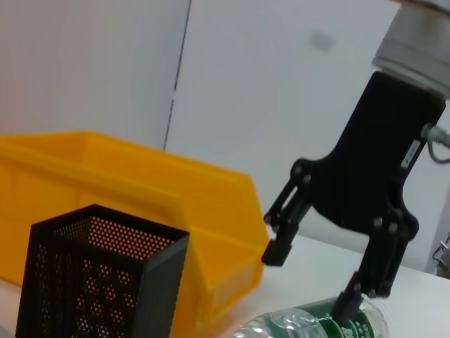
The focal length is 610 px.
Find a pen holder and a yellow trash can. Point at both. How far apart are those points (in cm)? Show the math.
Pen holder: at (102, 274), depth ≈ 33.4 cm
Yellow trash can: at (47, 176), depth ≈ 47.6 cm
Offset across the image ≈ 9.2 cm
Depth offset = 47.6 - 33.4 = 14.2 cm
Distance = √(offset across the image² + depth offset²) = √(9.2² + 14.2²) = 16.9 cm
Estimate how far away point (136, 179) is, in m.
0.591
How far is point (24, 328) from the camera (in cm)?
35.3
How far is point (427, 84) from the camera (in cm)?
33.0
